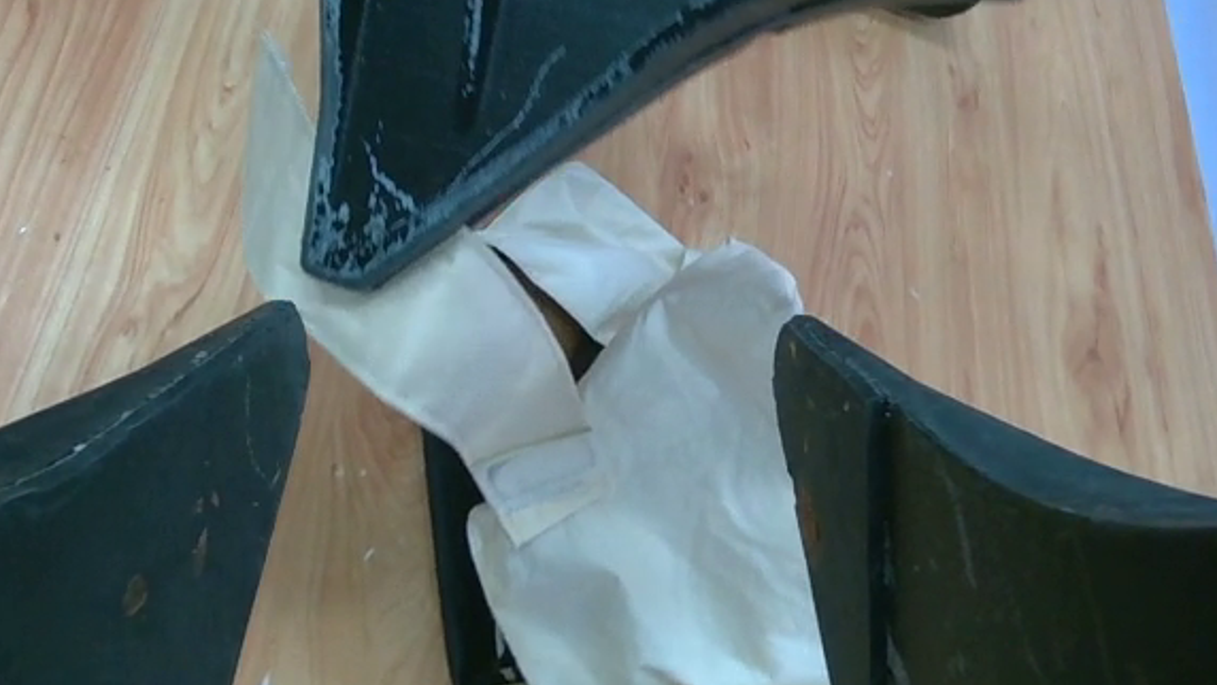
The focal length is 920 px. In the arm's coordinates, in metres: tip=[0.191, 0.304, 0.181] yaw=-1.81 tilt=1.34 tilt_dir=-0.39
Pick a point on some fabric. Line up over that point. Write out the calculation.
Fabric: pixel (637, 547)
Going straight down, the gripper lands at: (507, 348)
Gap right in the picture ≈ 0.070 m
Gap up in the picture ≈ -0.025 m
Picture right, in the arm's axes = (cos(yaw), sin(yaw)) = (cos(-1.81), sin(-1.81)) = (-0.237, -0.972)
Picture up, in the arm's axes = (-sin(yaw), cos(yaw)) = (0.972, -0.237)
Move = gap right × picture right + gap up × picture up = 0.070 × (-0.237, -0.972) + (-0.025) × (0.972, -0.237) = (-0.041, -0.062) m
New position = tip + move = (0.191, 0.304) + (-0.041, -0.062) = (0.150, 0.242) m
Distance to move = √((-0.041)² + (-0.062)²) = 0.074 m
Lined up already (within 0.02 m)? 0.074 ≥ 0.02, so no
